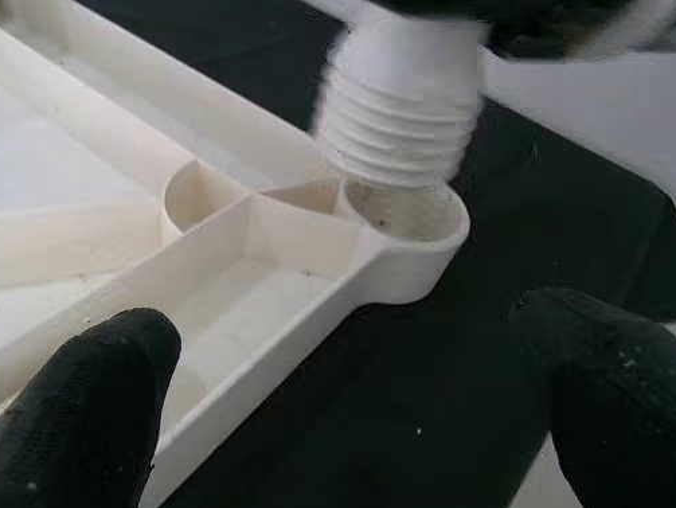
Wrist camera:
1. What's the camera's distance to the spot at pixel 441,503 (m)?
0.205 meters or so.
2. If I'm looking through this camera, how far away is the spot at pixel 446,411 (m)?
Roughly 0.230 meters from the viewpoint.
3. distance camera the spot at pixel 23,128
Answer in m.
Approximately 0.308 meters.
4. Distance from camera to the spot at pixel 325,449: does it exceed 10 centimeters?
Yes
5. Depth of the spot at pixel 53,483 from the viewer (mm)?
58 millimeters or so.
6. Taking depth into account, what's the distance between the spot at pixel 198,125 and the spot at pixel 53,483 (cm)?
The distance is about 30.5 centimeters.
